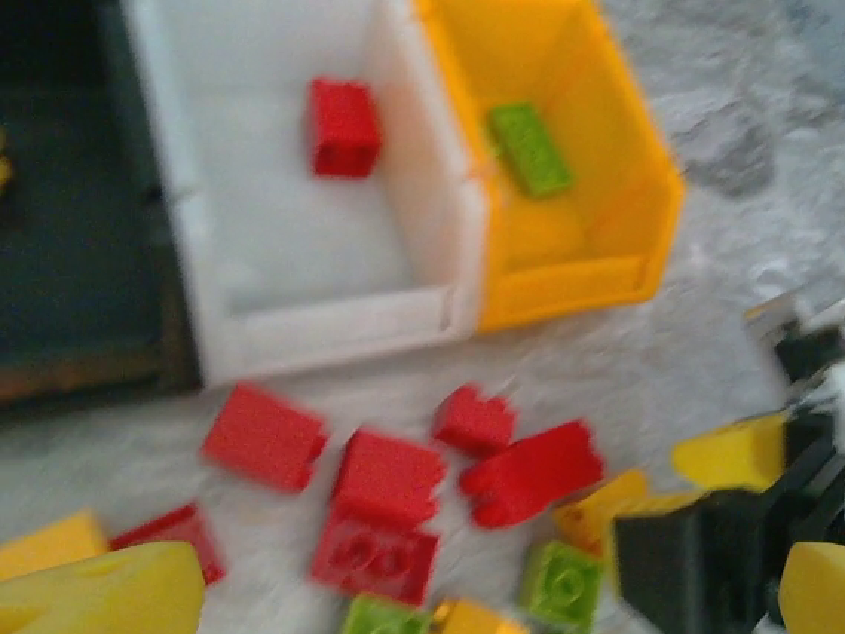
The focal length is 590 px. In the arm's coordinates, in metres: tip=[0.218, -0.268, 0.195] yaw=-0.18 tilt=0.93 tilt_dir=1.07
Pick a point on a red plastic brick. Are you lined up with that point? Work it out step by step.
Red plastic brick: at (262, 438)
Going straight down, the gripper lands at: (324, 599)
Error right in the image ≈ -0.035 m
Error up in the image ≈ 0.058 m
Image right, in the arm's axes = (cos(yaw), sin(yaw)) = (cos(-0.18), sin(-0.18)) = (0.984, -0.179)
Image up, in the arm's axes = (-sin(yaw), cos(yaw)) = (0.179, 0.984)
Move = error right × image right + error up × image up = -0.035 × (0.984, -0.179) + 0.058 × (0.179, 0.984) = (-0.024, 0.063) m
Goal = tip + move = (0.218, -0.268) + (-0.024, 0.063) = (0.194, -0.205) m
Distance to move = √((-0.024)² + 0.063²) = 0.067 m
Lined up (within 0.02 m)? 0.067 ≥ 0.02, so no
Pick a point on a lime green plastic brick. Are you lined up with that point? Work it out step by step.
Lime green plastic brick: at (526, 144)
Going straight down, the gripper lands at: (324, 599)
Error right in the image ≈ 0.091 m
Error up in the image ≈ 0.264 m
Image right, in the arm's axes = (cos(yaw), sin(yaw)) = (cos(-0.18), sin(-0.18)) = (0.984, -0.179)
Image up, in the arm's axes = (-sin(yaw), cos(yaw)) = (0.179, 0.984)
Move = error right × image right + error up × image up = 0.091 × (0.984, -0.179) + 0.264 × (0.179, 0.984) = (0.137, 0.243) m
Goal = tip + move = (0.218, -0.268) + (0.137, 0.243) = (0.355, -0.025) m
Distance to move = √(0.137² + 0.243²) = 0.279 m
Lined up (within 0.02 m)? 0.279 ≥ 0.02, so no
